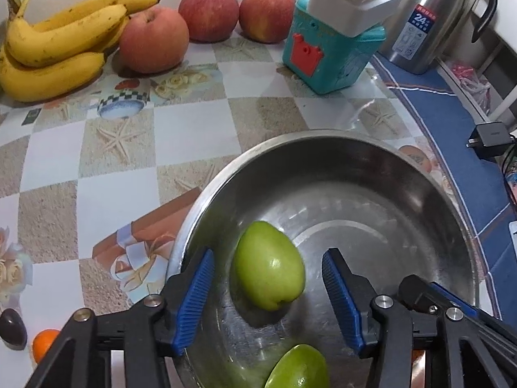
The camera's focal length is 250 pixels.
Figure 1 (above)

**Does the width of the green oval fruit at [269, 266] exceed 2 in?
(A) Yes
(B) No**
B

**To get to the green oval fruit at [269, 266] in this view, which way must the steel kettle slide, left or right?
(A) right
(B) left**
B

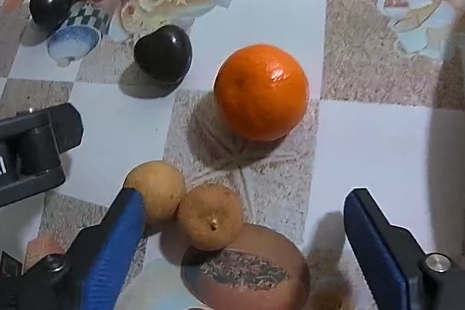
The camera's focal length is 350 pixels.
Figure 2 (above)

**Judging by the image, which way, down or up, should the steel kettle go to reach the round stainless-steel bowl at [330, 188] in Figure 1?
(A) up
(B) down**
B

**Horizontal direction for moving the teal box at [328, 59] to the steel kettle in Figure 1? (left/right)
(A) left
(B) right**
B

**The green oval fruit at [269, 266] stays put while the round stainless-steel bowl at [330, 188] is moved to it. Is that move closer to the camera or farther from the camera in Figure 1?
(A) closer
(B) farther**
A

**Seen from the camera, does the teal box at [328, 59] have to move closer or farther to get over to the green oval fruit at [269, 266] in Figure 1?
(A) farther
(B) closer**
B

